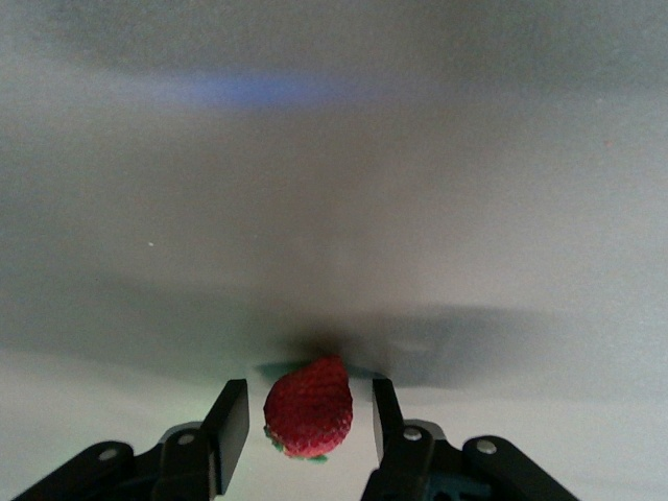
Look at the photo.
From the image, the width of the red strawberry near (309, 402) is estimated at 1.3 inches.
